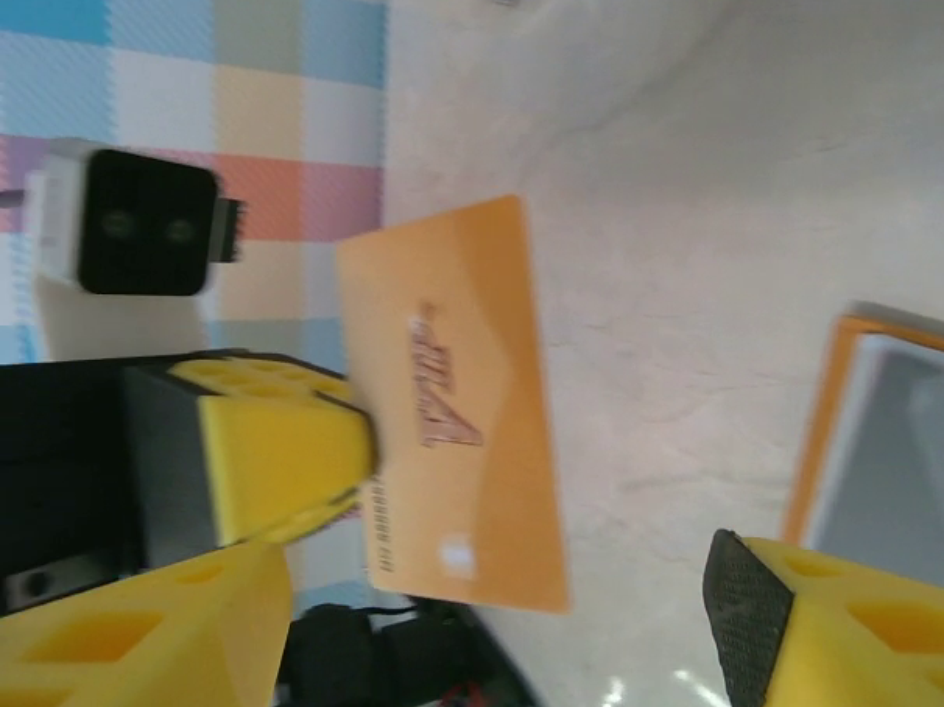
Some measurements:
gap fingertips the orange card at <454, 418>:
4.4 centimeters.
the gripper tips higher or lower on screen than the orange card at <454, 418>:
Lower.
